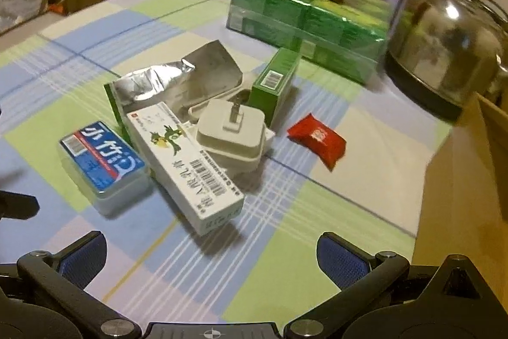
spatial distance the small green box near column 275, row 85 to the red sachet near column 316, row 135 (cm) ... 7.1
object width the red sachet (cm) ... 3.4
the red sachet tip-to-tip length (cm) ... 6.5
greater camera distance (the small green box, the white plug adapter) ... small green box
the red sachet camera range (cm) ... 34.3
